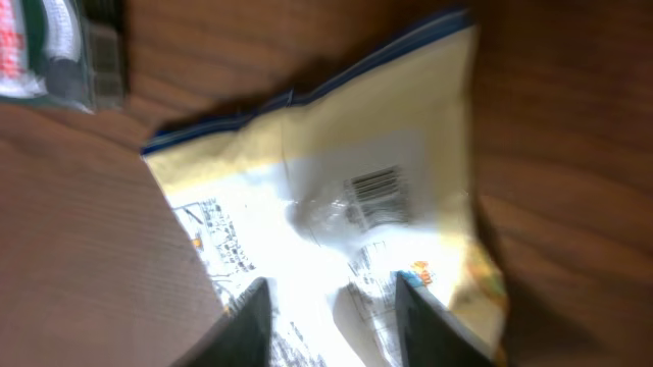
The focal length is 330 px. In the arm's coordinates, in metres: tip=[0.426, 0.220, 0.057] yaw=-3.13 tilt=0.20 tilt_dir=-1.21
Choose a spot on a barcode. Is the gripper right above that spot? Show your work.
Barcode: at (378, 189)
Going straight down, the gripper lands at: (331, 236)
Gap right in the image ~ 0.018 m
Gap up in the image ~ 0.022 m
Image right, in the arm's axes = (cos(yaw), sin(yaw)) = (cos(-3.13), sin(-3.13)) = (-1.000, -0.012)
Image up, in the arm's axes = (-sin(yaw), cos(yaw)) = (0.012, -1.000)
Move = gap right * image right + gap up * image up = 0.018 * (-1.000, -0.012) + 0.022 * (0.012, -1.000) = (-0.018, -0.022) m
Goal = tip + move = (0.426, 0.220) + (-0.018, -0.022) = (0.408, 0.198) m
Distance to move = sqrt((-0.018)**2 + (-0.022)**2) = 0.028 m
Lined up (within 0.02 m)? 0.028 >= 0.02, so no
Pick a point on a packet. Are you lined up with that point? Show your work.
Packet: at (313, 184)
Going straight down, the gripper lands at: (331, 236)
Gap right in the image ~ -0.008 m
Gap up in the image ~ 0.024 m
Image right, in the arm's axes = (cos(yaw), sin(yaw)) = (cos(-3.13), sin(-3.13)) = (-1.000, -0.012)
Image up, in the arm's axes = (-sin(yaw), cos(yaw)) = (0.012, -1.000)
Move = gap right * image right + gap up * image up = -0.008 * (-1.000, -0.012) + 0.024 * (0.012, -1.000) = (0.008, -0.024) m
Goal = tip + move = (0.426, 0.220) + (0.008, -0.024) = (0.434, 0.196) m
Distance to move = sqrt(0.008**2 + (-0.024)**2) = 0.025 m
Lined up (within 0.02 m)? 0.025 >= 0.02, so no
